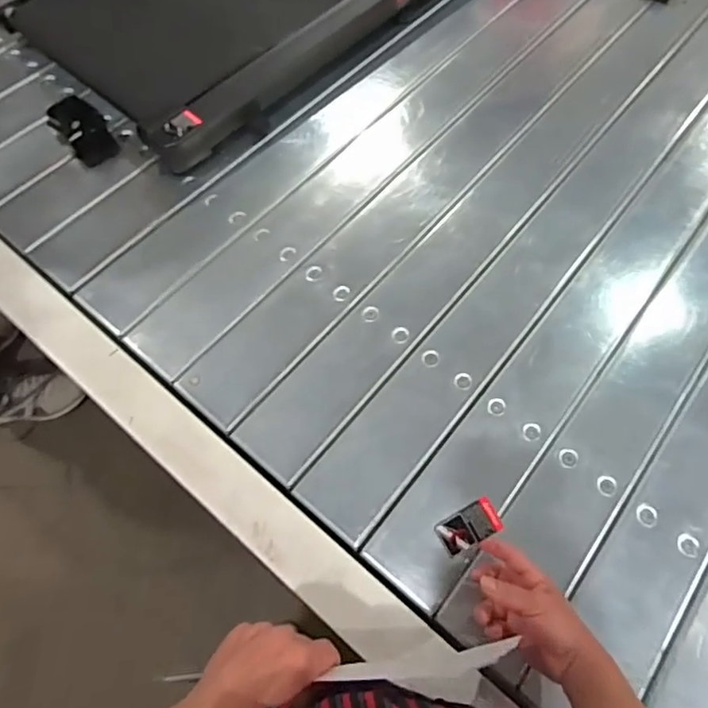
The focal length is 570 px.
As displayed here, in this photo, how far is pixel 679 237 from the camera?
804mm

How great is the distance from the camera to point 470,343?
730mm

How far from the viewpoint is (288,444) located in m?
0.695

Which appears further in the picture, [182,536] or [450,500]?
[182,536]

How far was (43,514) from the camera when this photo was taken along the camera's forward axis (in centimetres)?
141.7

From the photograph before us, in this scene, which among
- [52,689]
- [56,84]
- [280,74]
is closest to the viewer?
[280,74]

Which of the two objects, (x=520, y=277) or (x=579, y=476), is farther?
(x=520, y=277)

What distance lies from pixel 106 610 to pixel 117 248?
88.7 centimetres

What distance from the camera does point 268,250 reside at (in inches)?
32.23

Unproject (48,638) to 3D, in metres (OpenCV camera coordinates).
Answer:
(-0.641, 0.598, 1.332)

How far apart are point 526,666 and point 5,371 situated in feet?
4.311

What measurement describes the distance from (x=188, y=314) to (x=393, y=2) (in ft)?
2.284

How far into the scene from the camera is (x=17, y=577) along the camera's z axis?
1.386 metres

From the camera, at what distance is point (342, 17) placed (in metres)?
0.961

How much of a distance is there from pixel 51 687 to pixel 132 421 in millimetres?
917

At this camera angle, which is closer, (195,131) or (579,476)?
(579,476)

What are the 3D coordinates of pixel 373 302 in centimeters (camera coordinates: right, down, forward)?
(2.9, -7.1, 76.3)

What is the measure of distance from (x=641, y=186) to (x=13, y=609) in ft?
5.006

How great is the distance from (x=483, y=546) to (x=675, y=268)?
0.497m

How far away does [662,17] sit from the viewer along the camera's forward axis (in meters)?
1.041

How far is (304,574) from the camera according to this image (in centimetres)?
62.6

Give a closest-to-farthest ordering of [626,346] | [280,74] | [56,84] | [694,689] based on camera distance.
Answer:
[694,689]
[626,346]
[280,74]
[56,84]

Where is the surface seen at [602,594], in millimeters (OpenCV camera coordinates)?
(261, 249, 598)
